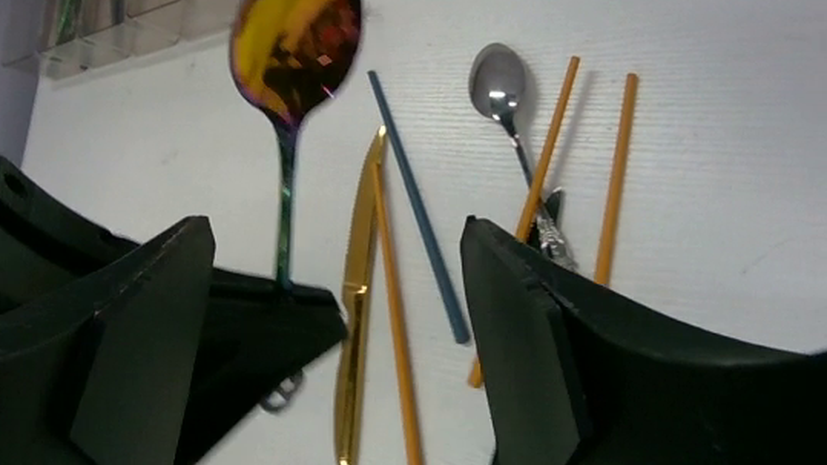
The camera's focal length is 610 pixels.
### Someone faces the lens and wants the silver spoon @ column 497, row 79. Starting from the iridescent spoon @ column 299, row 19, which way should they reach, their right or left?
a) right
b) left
b) left

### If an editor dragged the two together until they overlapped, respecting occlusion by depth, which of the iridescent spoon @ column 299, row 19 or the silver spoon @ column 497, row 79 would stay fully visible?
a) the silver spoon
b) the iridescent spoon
b) the iridescent spoon

